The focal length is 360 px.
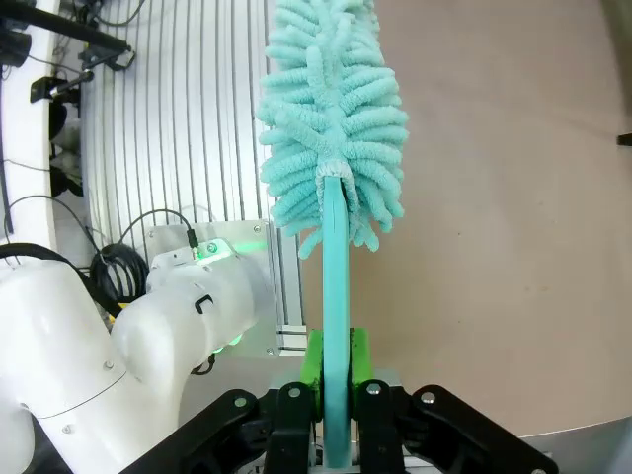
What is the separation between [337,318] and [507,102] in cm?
34.3

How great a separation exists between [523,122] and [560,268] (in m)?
0.172

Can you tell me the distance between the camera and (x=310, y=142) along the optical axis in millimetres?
129

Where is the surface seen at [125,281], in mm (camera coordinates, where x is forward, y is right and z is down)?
(625, -368, 73)

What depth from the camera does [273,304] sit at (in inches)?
22.51

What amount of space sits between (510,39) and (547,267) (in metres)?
0.265

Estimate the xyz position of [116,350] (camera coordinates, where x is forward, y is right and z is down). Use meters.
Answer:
(0.305, -0.197, 0.104)

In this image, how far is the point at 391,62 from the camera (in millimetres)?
350

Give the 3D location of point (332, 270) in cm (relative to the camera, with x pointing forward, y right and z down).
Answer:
(12.4, 0.6, 0.9)

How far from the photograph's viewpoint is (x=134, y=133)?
0.586 metres

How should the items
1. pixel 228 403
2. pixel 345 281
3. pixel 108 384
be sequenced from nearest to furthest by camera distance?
pixel 228 403 → pixel 345 281 → pixel 108 384

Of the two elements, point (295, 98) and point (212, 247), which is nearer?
point (295, 98)

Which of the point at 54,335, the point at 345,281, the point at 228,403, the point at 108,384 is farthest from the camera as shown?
the point at 108,384

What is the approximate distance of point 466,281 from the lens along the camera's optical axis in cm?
37.6

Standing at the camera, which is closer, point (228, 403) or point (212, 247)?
point (228, 403)

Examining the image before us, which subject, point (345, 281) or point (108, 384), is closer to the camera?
point (345, 281)

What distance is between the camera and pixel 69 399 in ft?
0.756

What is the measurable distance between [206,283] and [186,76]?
36.5 cm

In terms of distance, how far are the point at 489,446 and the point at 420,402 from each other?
0.085ft

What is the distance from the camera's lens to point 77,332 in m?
0.255

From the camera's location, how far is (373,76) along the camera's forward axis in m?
0.133

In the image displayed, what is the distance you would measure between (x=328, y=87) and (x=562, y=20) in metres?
0.390

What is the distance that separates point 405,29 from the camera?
0.338 metres
